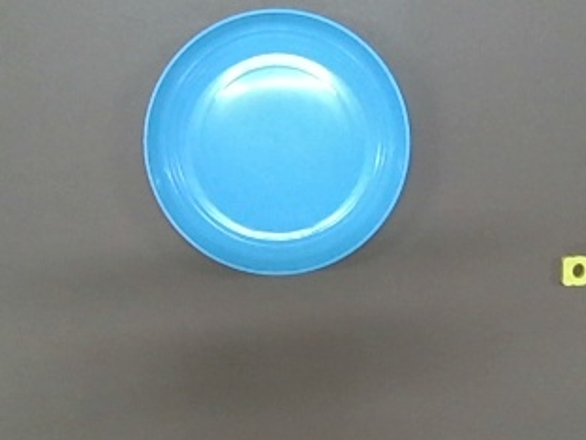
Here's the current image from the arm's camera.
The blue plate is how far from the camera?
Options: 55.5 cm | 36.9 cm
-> 55.5 cm
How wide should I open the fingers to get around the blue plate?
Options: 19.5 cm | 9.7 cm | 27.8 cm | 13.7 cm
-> 19.5 cm
